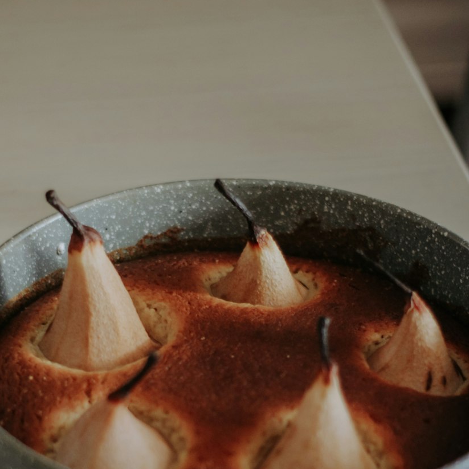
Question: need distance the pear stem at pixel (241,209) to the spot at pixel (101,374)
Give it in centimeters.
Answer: 11.6

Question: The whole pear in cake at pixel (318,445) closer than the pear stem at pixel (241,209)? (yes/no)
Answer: yes

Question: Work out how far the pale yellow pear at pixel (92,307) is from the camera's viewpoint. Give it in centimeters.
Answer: 67.2

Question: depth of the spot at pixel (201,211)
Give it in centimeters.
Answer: 77.8

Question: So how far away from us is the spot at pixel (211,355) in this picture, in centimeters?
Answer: 67.9

